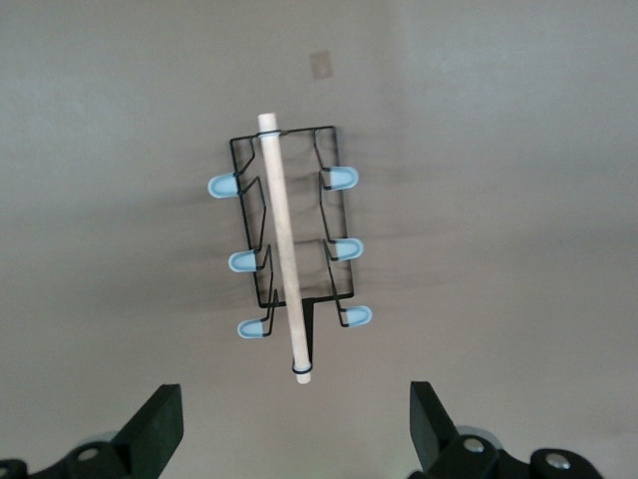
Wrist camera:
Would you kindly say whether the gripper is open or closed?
It is open.

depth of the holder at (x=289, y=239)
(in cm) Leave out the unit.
33.6

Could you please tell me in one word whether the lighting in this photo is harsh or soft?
Soft

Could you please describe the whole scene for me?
A black wire rack with pale-blue-tipped prongs sits on a plain greyish surface, with a pale, wooden-looking rod lying along it. Two black gripper fingers with round metallic fasteners reach in from the bottom corners of the view.

